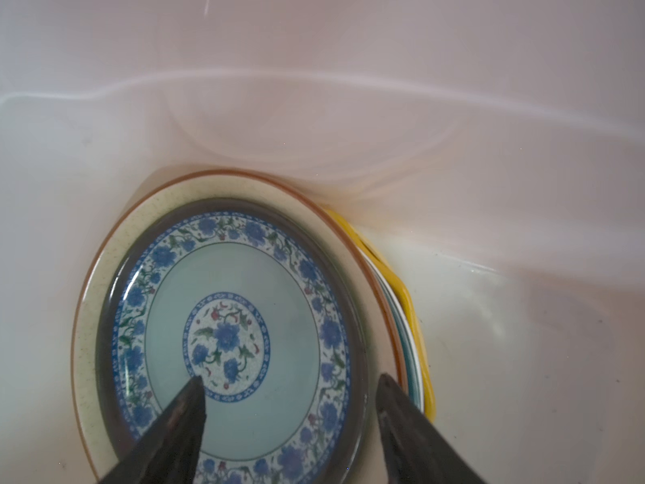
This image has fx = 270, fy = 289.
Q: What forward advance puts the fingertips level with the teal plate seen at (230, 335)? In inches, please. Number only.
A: 1.9
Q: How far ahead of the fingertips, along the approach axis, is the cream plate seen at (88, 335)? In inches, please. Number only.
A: 2.2
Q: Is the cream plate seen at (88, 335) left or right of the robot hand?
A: left
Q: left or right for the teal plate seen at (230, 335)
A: left
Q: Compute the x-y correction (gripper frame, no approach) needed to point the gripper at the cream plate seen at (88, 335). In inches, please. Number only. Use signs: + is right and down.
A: (-4.6, 1.3)
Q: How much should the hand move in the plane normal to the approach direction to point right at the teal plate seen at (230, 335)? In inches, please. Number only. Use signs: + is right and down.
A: (-1.2, 1.0)
